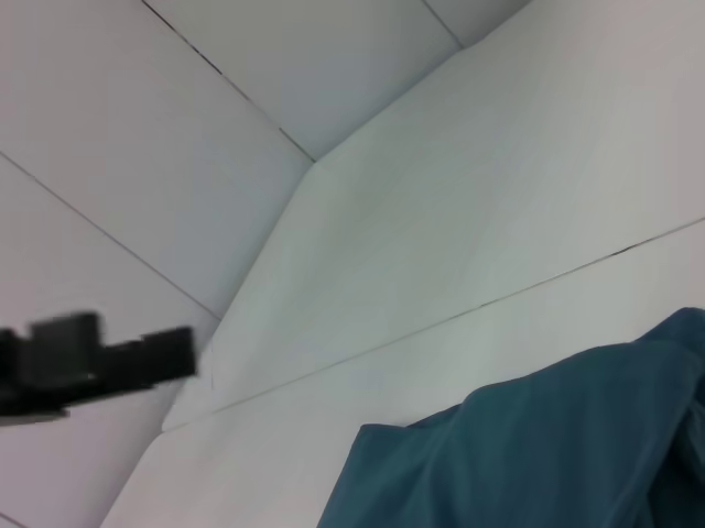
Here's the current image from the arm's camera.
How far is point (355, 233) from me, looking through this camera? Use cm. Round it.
It's roughly 84 centimeters from the lens.
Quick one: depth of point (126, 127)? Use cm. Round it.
Approximately 107 centimeters.
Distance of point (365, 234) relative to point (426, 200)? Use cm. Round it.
My estimate is 11 centimeters.
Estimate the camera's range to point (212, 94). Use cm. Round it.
Somewhere near 119 centimeters.
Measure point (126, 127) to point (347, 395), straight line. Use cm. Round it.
About 70 centimeters apart.
